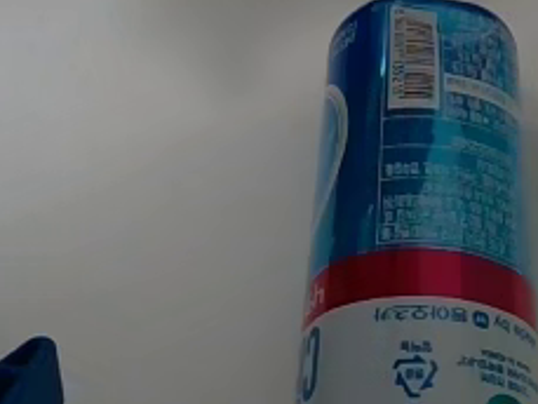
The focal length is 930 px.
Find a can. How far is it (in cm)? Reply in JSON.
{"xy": [417, 393], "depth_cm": 17.4}
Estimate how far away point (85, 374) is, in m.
0.23
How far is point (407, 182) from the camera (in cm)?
20.4
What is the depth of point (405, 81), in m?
0.22
